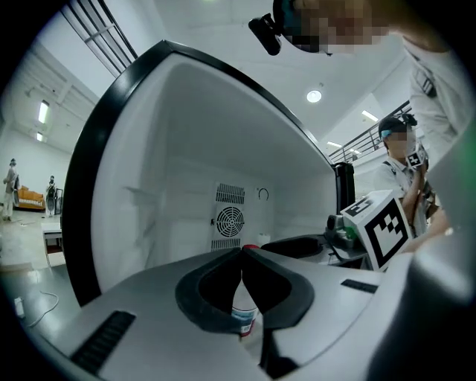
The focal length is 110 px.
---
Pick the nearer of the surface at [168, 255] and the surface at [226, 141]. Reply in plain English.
Checking the surface at [168, 255] against the surface at [226, 141], the one with less depth is the surface at [226, 141].
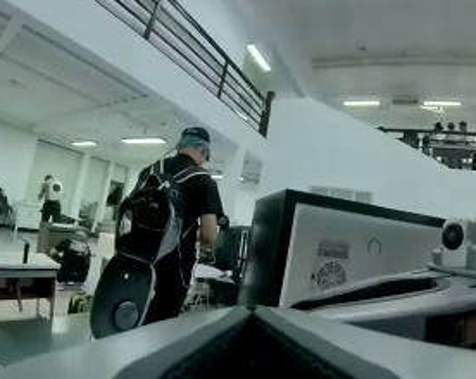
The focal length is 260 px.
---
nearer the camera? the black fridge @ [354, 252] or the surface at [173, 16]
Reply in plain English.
Measured from the camera, the closer of the black fridge @ [354, 252] and the surface at [173, 16] is the black fridge @ [354, 252].
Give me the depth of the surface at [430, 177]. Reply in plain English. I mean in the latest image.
The depth of the surface at [430, 177] is 357.5 cm.
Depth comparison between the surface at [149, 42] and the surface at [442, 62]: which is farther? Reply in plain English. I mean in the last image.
Comparing how far the surface at [149, 42] and the surface at [442, 62] are from the camera, the farther is the surface at [442, 62].
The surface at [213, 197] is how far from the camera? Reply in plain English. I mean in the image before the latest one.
The camera's distance to the surface at [213, 197] comes out to 25.7 cm.
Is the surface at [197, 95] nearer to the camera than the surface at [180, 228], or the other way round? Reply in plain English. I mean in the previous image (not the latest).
Of the surface at [180, 228] and the surface at [197, 95], nearest the camera position is the surface at [197, 95].
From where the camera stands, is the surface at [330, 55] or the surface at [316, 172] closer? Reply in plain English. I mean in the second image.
In the comparison between the surface at [330, 55] and the surface at [316, 172], the closer to the camera is the surface at [316, 172].
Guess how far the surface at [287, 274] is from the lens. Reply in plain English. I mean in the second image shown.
Along the camera's viewing axis, the surface at [287, 274] is 42.5 cm out.
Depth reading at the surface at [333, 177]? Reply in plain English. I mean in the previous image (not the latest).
The camera's distance to the surface at [333, 177] comes out to 23.3 cm.
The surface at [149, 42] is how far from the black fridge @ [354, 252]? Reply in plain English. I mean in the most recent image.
The 3D distance between the black fridge @ [354, 252] and the surface at [149, 42] comes to 279.9 cm.
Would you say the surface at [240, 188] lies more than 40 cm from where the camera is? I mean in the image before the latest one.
no
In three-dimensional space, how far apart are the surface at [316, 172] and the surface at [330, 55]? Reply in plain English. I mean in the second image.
As the crow flies, the surface at [316, 172] to the surface at [330, 55] is 291.5 cm.
